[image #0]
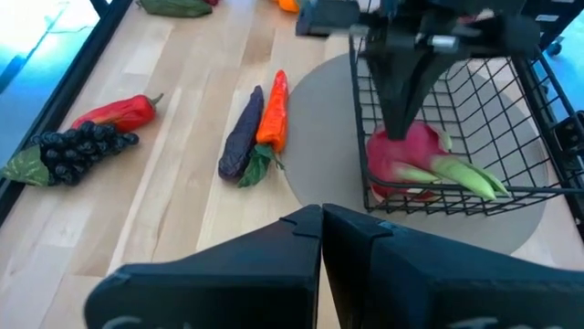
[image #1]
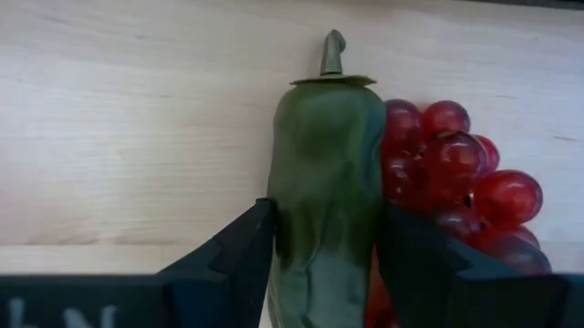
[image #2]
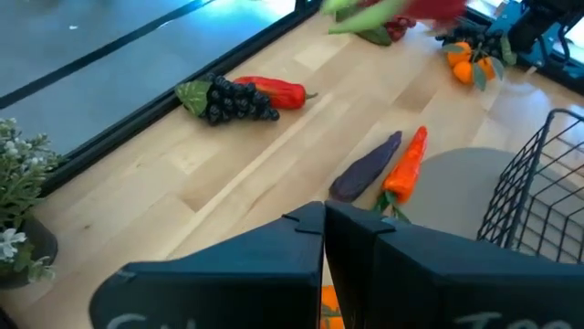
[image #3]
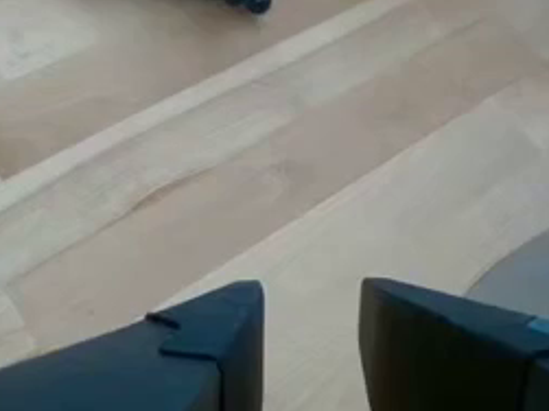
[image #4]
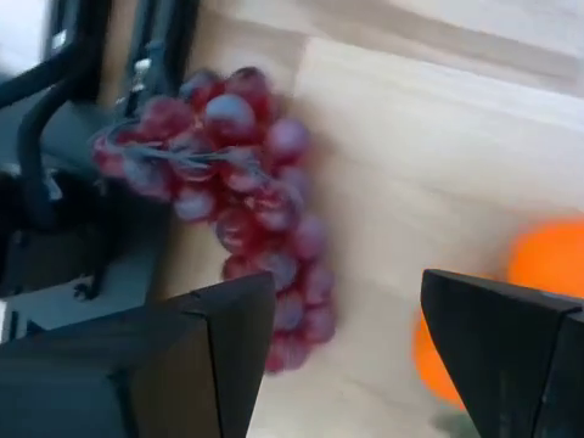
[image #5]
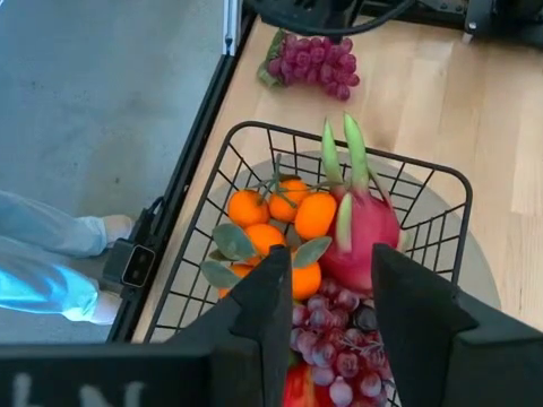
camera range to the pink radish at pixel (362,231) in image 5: 12.6 inches.
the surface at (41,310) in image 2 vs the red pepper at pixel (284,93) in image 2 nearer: The surface at (41,310) in image 2.
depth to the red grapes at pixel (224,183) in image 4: 6.4 inches.
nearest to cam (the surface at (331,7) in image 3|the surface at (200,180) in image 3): The surface at (200,180) in image 3.
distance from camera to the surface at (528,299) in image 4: 2.6 inches.
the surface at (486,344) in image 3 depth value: 2.8 inches.
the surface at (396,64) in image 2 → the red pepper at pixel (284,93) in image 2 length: 9.8 inches.
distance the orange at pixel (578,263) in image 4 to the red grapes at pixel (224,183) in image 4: 5.3 inches.
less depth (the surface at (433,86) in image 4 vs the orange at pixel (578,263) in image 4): The orange at pixel (578,263) in image 4.
